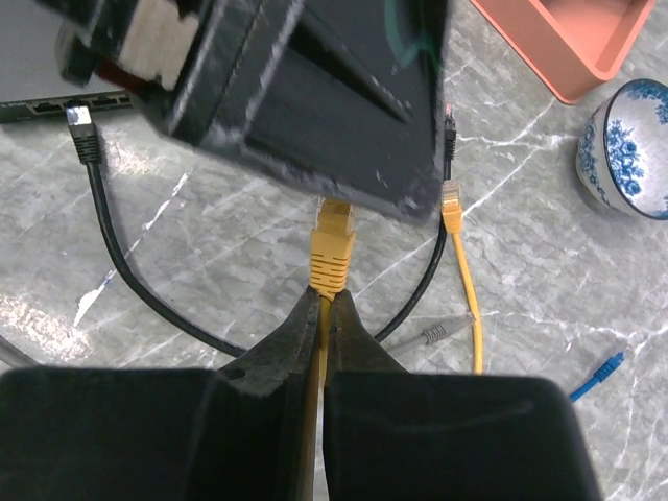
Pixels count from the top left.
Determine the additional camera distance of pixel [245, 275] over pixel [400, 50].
Around 0.183 m deeper.

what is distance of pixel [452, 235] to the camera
0.319 m, roughly.

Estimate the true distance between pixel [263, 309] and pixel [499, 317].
It comes to 0.194 m.

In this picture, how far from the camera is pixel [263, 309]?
Its depth is about 0.274 m.

